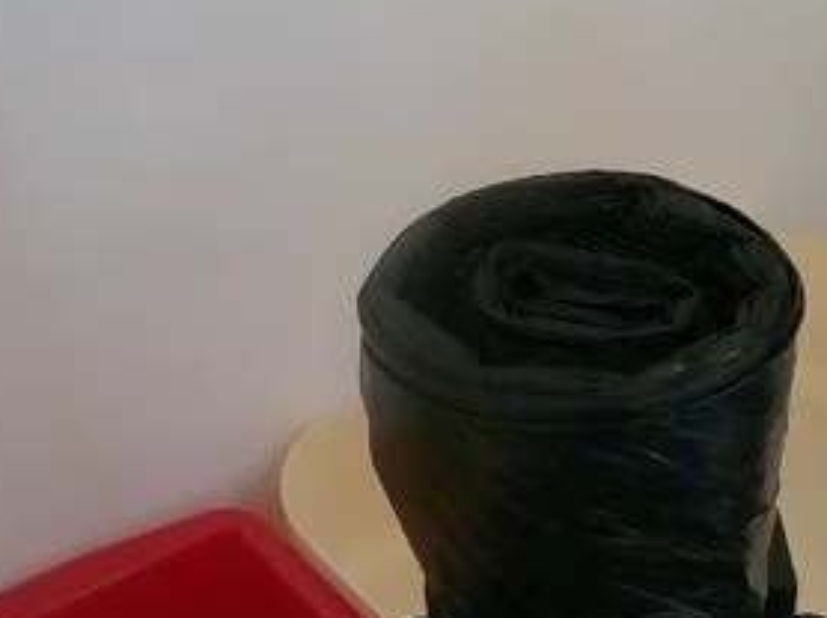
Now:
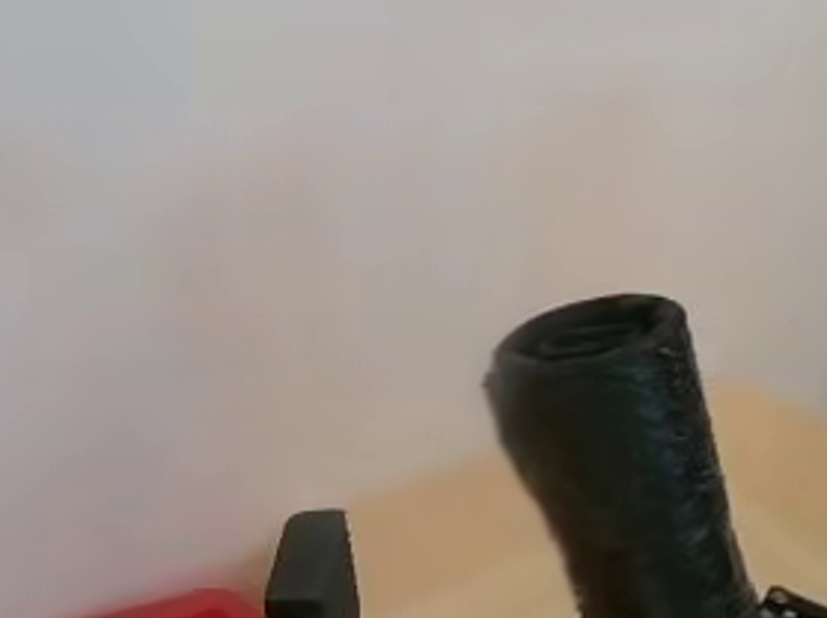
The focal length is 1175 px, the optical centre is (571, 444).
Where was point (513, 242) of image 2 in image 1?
[510, 88]
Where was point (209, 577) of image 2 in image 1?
[215, 495]
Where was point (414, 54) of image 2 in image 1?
out of view
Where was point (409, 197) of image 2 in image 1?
[381, 45]
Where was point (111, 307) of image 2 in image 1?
[45, 205]
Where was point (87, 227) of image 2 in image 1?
out of view
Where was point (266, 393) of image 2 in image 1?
[246, 287]
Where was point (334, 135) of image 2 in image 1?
out of view
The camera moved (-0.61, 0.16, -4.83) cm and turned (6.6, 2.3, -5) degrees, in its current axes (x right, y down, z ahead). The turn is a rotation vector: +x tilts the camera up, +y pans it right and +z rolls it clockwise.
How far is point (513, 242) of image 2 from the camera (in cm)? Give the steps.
Same point in image 1: (510, 88)
Lens distortion: small
Corrected for the turn = (510, 88) rotated by (-6.6, -2.3, 5) degrees = (490, 225)
Parallax in x = 490 − 513 = -23 px
Pixels from centre = 490 − 571 = -81 px
Depth = (focal length × move right − pixels from centre × move ahead) ÷ parallax = (1175 × (-0.61) − (-81) × (-4.83)) ÷ (-23) = (-716.75 − 391.23) ÷ (-23) = -1107.98 ÷ (-23) = 48.2 cm
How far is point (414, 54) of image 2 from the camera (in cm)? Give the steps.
Same point in image 1: out of view, so can't triangulate
Depth by eye ≈ 38.5 cm
